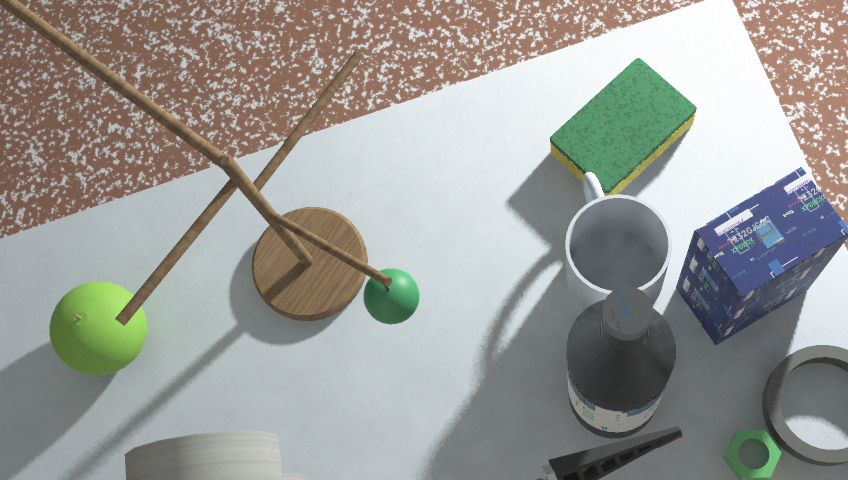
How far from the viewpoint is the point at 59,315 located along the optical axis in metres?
0.958

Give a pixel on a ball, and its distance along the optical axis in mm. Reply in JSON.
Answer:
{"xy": [392, 299], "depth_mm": 815}

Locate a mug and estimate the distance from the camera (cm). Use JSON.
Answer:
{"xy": [615, 246], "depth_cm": 98.1}

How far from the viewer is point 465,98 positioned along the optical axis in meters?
1.049

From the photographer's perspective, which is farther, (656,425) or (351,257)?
(656,425)

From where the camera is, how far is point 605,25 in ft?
6.721

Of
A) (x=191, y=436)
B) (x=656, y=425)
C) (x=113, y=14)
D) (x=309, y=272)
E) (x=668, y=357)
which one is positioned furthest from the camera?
(x=113, y=14)

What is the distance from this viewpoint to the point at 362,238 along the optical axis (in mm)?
1012

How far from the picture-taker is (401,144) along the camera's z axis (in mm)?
1043

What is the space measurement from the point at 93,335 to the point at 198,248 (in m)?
0.139

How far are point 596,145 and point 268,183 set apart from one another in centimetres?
31.2

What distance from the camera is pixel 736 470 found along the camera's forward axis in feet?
2.939

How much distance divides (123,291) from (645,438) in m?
0.510

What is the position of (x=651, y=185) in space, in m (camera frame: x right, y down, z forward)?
(0.207, -0.050, 0.998)

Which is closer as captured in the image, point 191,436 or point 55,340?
point 191,436

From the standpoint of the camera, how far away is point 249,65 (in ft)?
6.967

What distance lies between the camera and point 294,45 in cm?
212.4

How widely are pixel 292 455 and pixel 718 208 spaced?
0.438 metres

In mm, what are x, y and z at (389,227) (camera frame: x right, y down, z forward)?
(-32, -12, 1020)
